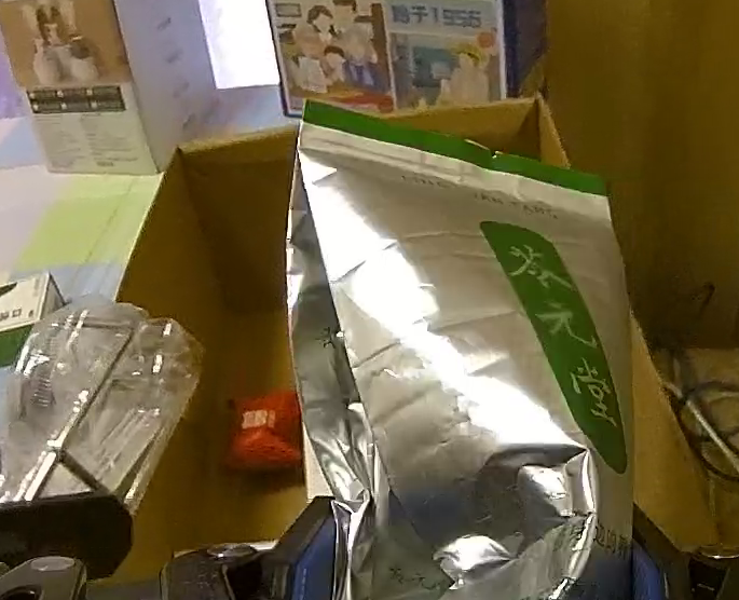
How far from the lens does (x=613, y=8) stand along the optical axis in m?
0.710

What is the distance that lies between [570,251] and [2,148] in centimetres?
78.3

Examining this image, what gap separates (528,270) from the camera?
0.131 metres

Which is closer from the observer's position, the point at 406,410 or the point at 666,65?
the point at 406,410

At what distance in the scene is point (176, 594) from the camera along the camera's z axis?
0.282 feet

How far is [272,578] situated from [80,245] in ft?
1.866

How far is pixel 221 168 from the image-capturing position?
449 mm

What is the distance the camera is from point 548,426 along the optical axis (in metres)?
0.113

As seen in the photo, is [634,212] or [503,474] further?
[634,212]

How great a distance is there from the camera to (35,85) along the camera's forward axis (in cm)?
65.0

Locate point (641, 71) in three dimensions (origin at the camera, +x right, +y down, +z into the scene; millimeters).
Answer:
(264, -229, 748)

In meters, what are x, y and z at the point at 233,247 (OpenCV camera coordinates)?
(-0.082, -0.031, 0.483)

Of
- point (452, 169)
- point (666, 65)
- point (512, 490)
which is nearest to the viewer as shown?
point (512, 490)

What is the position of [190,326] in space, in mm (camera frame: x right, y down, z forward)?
(-97, 14, 432)

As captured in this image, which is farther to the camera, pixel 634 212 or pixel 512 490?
pixel 634 212

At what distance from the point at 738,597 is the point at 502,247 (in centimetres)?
7.1

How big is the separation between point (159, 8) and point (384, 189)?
1.900ft

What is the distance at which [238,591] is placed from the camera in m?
0.096

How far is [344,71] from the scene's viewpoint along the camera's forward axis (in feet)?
2.176

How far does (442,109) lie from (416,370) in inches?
13.03

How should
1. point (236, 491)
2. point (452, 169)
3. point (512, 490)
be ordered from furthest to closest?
1. point (236, 491)
2. point (452, 169)
3. point (512, 490)

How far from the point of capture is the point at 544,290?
5.05 inches

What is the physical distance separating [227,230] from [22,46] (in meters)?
0.317
